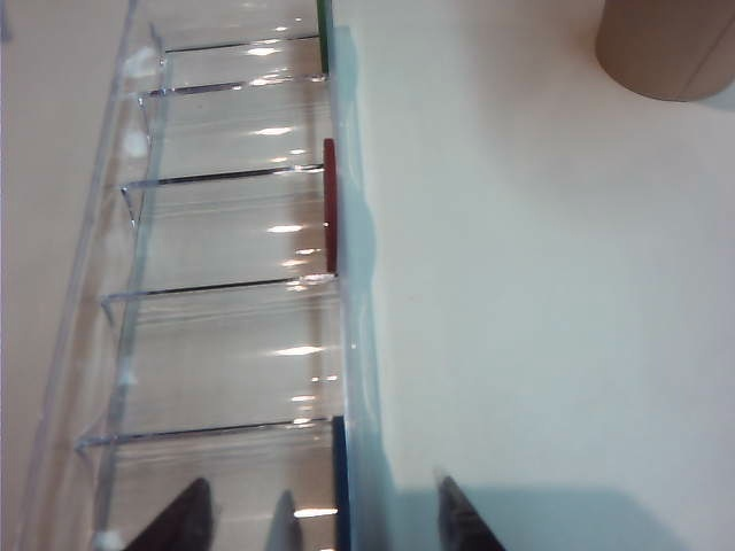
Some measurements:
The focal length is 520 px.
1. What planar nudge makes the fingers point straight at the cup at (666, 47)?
right 10.6 cm and up 5.4 cm
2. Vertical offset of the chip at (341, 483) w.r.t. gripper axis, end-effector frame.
down 3.8 cm
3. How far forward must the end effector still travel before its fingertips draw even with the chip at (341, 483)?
2.7 cm
